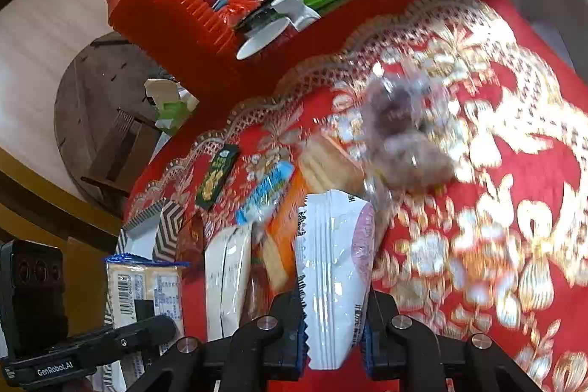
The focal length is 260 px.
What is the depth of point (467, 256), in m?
0.15
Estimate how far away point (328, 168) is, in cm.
15.7
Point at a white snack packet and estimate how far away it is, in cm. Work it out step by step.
Pixel: (332, 278)
Opposite edges: (298, 279), (369, 281)
Span in the image = sqrt((369 - 298)^2 + (281 - 279)^2) = 71 px
Physical span ≈ 2.3 cm
Distance = focal length * physical span / span in the image = 260 * 2.3 / 71 = 8.4 cm
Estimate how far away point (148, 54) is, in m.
0.28
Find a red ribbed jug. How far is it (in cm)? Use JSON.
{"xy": [168, 18], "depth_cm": 23.1}
